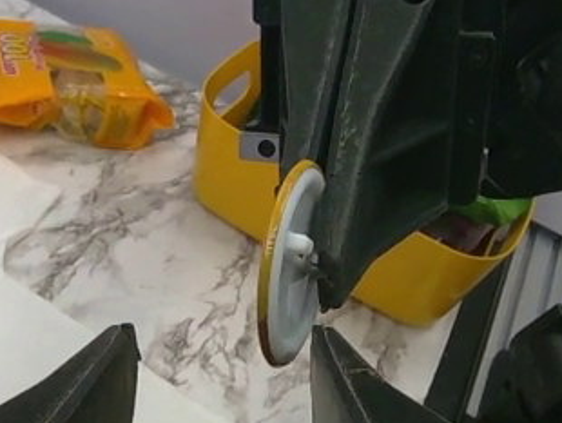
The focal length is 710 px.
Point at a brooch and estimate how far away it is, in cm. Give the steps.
Pixel: (290, 264)
Opposite edges: (285, 364), (294, 166)
Span in pixels = √((294 − 285)² + (364 − 166)²) = 198 px
Real span ≈ 4.1 cm
Distance from the camera = focal length × real span ÷ span in pixels = 710 × 4.1 ÷ 198 = 14.7 cm
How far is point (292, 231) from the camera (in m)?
0.147
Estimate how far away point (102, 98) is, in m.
0.678
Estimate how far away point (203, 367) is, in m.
0.578
